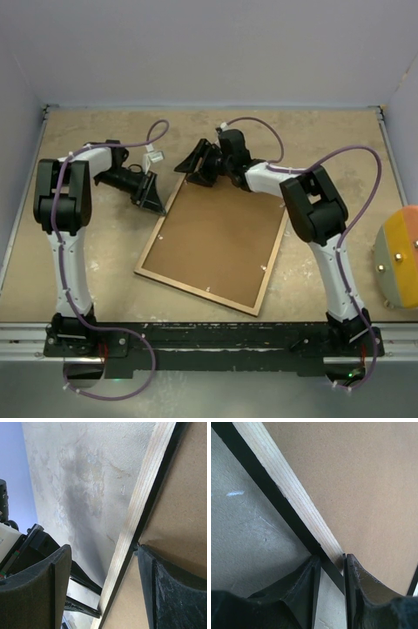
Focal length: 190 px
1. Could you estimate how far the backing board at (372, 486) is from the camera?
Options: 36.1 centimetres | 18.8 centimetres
18.8 centimetres
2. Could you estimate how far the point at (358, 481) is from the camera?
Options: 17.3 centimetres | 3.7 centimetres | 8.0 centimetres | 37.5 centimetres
17.3 centimetres
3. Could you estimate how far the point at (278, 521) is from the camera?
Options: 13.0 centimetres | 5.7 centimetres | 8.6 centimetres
13.0 centimetres
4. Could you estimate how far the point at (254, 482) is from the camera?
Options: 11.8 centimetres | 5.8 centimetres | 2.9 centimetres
11.8 centimetres
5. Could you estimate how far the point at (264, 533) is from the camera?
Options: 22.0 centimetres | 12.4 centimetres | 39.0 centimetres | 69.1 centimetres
12.4 centimetres
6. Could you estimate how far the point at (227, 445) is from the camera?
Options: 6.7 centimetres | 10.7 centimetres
10.7 centimetres
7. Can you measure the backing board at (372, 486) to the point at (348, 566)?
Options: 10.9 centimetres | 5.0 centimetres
10.9 centimetres
